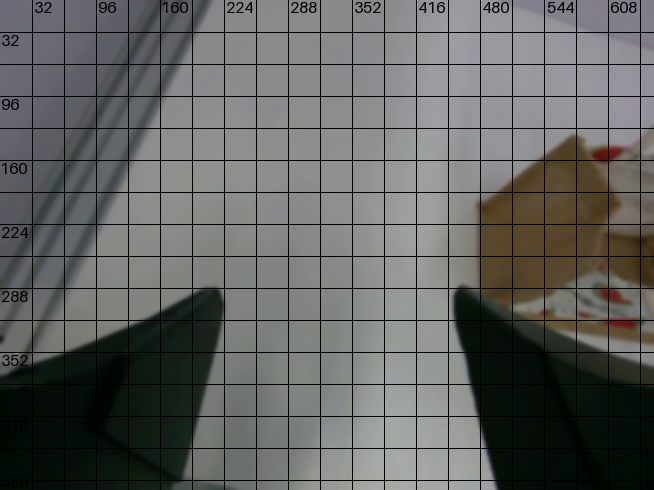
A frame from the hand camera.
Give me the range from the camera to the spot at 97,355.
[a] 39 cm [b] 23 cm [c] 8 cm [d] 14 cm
[c] 8 cm
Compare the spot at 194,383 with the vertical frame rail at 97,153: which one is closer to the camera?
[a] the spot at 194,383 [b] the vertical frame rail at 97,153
[a] the spot at 194,383
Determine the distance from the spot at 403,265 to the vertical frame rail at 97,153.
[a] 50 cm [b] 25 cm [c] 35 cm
[c] 35 cm
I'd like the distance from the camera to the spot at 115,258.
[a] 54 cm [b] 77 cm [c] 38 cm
[c] 38 cm
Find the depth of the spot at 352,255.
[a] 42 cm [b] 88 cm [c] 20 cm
[a] 42 cm
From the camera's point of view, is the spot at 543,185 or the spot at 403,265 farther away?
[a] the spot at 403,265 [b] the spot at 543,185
[a] the spot at 403,265
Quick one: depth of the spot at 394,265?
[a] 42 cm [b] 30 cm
[a] 42 cm
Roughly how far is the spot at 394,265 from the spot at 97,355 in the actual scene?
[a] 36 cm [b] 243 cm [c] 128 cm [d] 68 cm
[a] 36 cm
